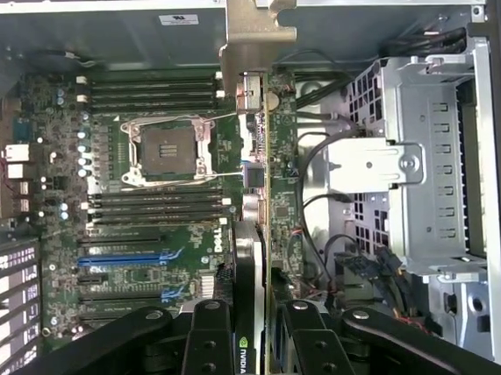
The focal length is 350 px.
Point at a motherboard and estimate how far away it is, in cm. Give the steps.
Location: (134, 189)
Edge pixels: (14, 214), (294, 197)
Size in pixels = √((294 - 14)² + (214 - 197)²) = 281 px
Physical size ≈ 29.8 cm
Distance from the camera = focal length · physical size / size in pixels = 350 · 29.8 / 281 = 37.1 cm
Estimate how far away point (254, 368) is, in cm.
13.7
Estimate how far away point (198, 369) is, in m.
0.072
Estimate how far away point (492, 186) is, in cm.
24.3
